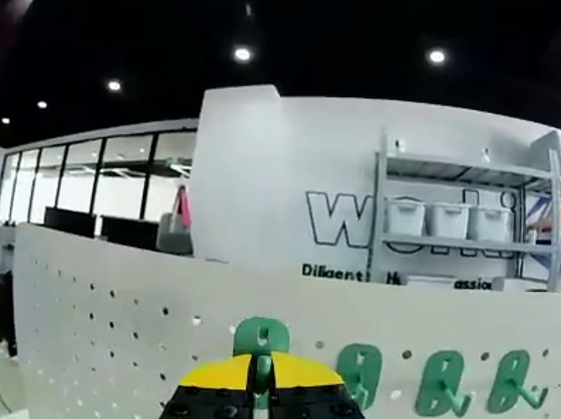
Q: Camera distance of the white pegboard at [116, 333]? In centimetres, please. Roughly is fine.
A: ~19 cm
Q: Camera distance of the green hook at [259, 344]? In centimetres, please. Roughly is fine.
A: ~12 cm
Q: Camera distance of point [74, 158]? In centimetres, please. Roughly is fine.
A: ~418 cm
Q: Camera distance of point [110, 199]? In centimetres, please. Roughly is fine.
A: ~381 cm
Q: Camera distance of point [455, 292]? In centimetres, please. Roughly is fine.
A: ~14 cm
